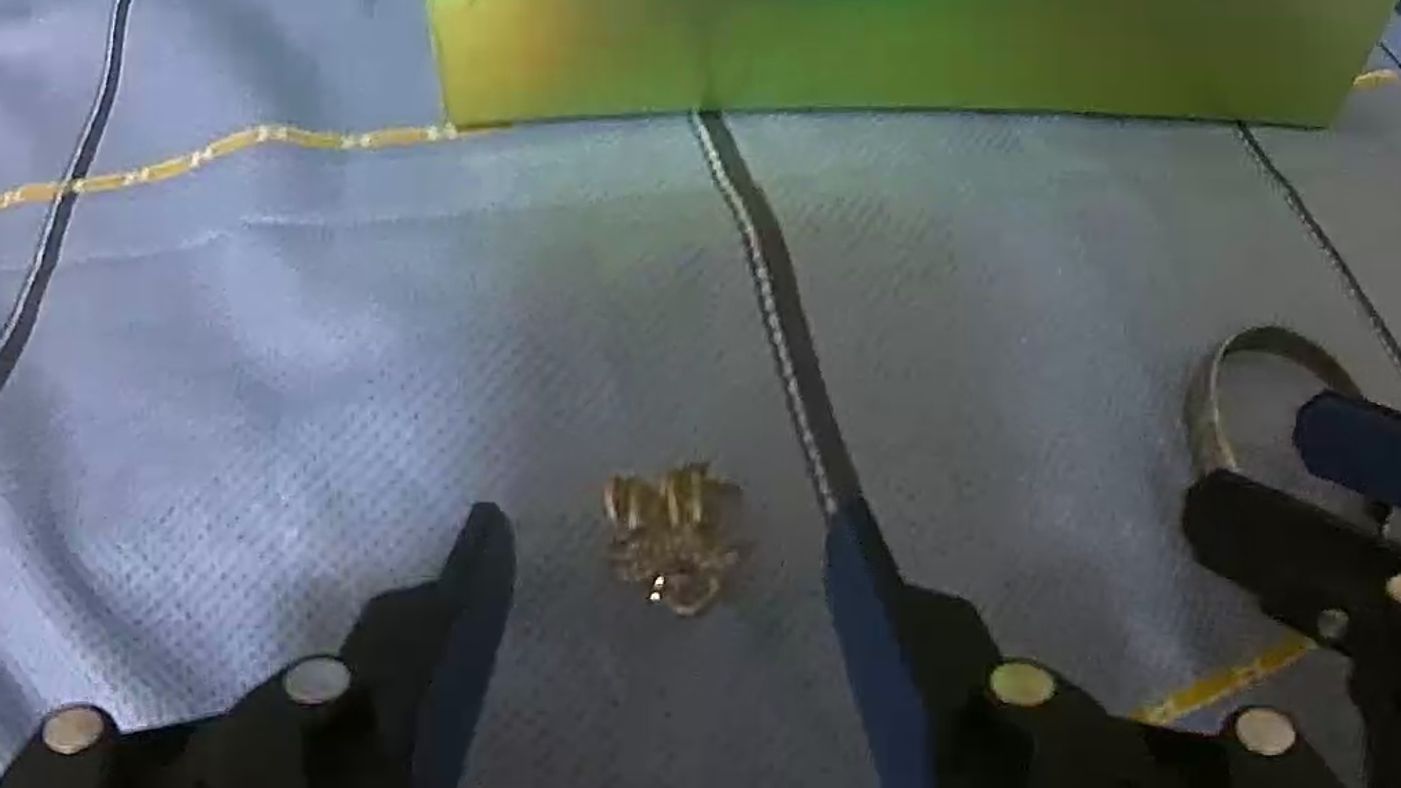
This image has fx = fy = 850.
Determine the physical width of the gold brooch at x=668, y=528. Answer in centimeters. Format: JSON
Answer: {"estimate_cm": 1.9}
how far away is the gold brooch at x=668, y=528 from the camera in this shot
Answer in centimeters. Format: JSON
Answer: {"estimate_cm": 13.0}
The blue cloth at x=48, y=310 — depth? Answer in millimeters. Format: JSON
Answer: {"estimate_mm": 153}
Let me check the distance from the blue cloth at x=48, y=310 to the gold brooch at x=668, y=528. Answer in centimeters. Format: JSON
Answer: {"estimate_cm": 14.4}
